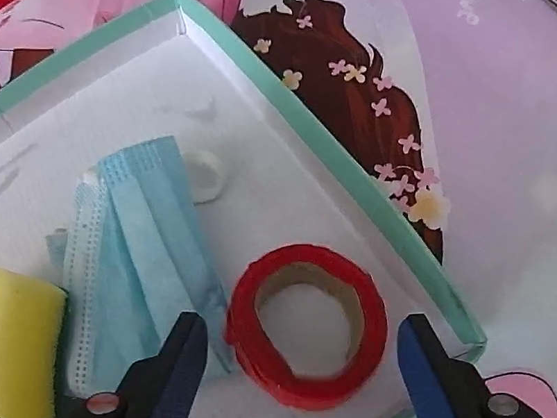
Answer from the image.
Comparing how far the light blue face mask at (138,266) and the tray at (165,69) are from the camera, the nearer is the light blue face mask.
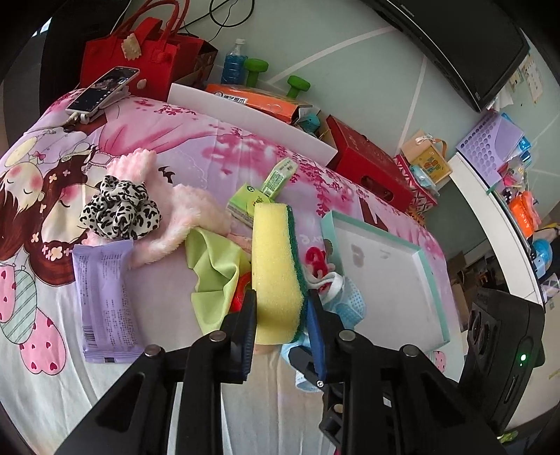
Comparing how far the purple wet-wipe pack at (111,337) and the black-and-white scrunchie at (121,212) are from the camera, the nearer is the purple wet-wipe pack.
